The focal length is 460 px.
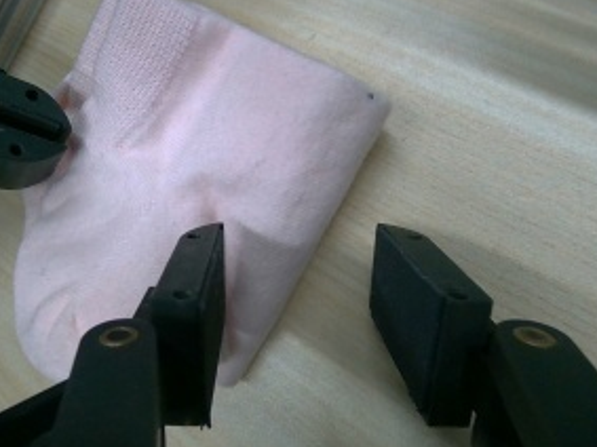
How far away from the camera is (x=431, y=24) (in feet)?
0.403

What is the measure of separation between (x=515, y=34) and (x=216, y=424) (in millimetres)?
125

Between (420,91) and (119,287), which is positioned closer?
(119,287)

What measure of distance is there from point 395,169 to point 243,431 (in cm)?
7.8

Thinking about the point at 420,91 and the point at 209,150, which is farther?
the point at 420,91

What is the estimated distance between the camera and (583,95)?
111mm

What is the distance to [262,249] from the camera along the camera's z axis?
0.308 ft

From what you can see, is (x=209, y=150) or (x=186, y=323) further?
(x=209, y=150)

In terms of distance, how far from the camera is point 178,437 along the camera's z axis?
122 mm

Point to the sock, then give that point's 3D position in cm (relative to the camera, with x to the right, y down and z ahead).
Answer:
[216, 171], at (-1.6, -1.0, 9.0)

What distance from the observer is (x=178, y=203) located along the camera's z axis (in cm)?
9.2

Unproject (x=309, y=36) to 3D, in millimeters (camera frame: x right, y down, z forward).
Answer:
(3, -53, 131)

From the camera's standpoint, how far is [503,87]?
0.116 meters

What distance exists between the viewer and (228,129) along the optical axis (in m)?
0.096

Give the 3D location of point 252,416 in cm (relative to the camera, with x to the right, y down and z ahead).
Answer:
(-1.2, 5.1, 11.8)

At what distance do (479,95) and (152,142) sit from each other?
79mm

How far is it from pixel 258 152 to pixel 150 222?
2.8 centimetres

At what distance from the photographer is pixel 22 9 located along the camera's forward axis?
161 mm
